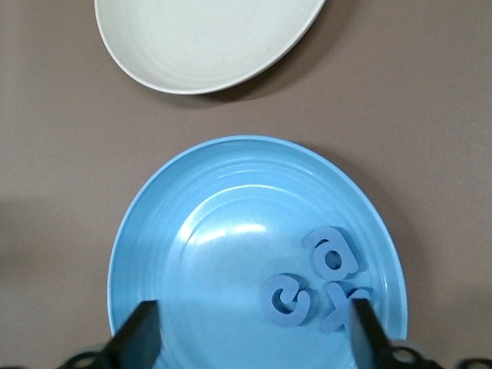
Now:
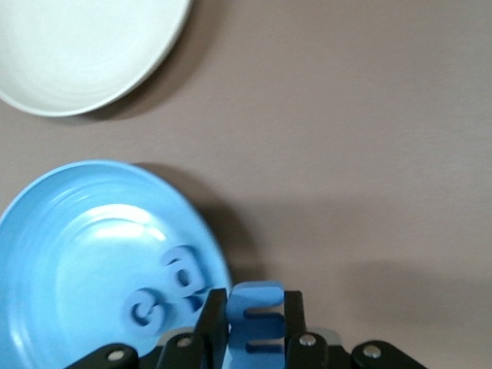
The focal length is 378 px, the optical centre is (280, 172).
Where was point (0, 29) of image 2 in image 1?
[129, 19]
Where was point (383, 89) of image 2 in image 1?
out of view
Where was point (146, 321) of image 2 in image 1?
[290, 309]
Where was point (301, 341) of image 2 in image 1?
on the gripper
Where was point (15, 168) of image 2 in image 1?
[140, 153]
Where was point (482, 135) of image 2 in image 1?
out of view
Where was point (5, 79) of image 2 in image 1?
[136, 64]
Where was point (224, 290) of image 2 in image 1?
on the gripper
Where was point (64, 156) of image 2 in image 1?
[195, 138]
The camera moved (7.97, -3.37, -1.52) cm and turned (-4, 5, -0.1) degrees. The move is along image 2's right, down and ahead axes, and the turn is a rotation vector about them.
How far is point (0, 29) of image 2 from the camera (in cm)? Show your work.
Match in image 1: (129, 19)
Lens distortion: small
Without the rotation = (129, 19) rotated by (4, -5, 0.1) degrees = (84, -20)
Shift in x = 84 - 0 = 84 px
Pixels from centre = 84 - 280 = -196 px
Depth = (focal length * move right - pixels from centre * move ahead) / shift = (378 * 7.97 - (-196) * (-1.52)) / 84 = (3012.66 - 297.92) / 84 = 2714.74 / 84 = 32.3 cm
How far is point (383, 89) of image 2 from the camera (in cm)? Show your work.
Match in image 1: out of view, so can't triangulate
Depth ≈ 22.5 cm
